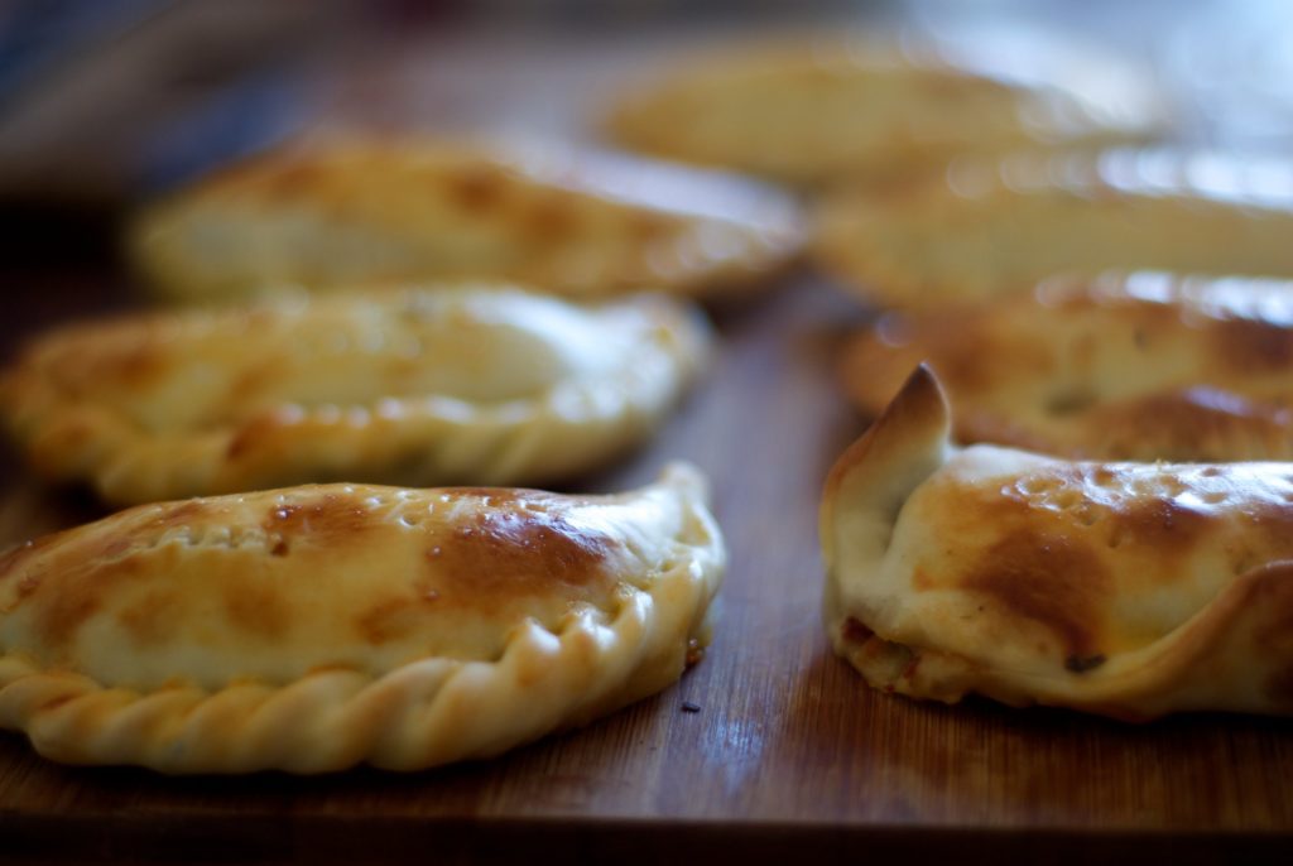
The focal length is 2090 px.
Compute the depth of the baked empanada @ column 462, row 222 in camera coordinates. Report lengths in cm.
Somewhere near 40.5 cm.
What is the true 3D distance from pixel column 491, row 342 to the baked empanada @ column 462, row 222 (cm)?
I'd say 6.5 cm.
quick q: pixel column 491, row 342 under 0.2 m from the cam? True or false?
False
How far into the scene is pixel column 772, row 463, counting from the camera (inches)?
I'd estimate 13.7 in.
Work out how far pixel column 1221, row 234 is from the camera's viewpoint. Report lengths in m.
About 0.371 m.
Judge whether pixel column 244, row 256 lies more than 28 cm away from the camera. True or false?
True
